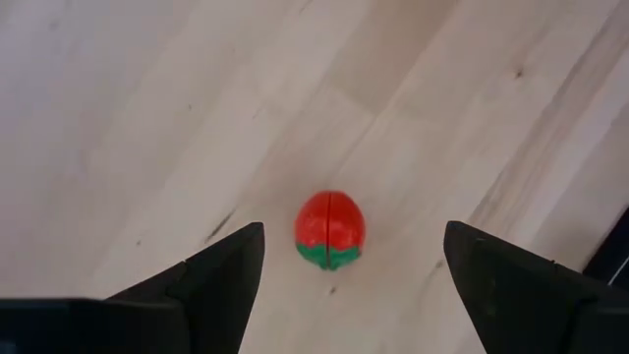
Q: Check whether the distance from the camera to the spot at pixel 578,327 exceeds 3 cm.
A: yep
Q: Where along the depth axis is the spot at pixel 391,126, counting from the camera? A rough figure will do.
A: Depth: 22 cm.
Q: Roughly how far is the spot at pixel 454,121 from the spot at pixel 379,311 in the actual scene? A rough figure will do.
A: Around 14 cm, point to point.
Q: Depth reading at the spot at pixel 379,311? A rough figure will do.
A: About 22 cm.
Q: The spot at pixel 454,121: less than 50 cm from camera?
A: yep
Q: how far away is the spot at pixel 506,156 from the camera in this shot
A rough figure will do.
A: Looks like 22 cm.
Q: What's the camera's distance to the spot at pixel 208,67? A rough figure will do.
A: 21 cm, roughly.
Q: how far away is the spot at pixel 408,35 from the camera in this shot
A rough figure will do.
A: The camera is 22 cm from the spot at pixel 408,35.
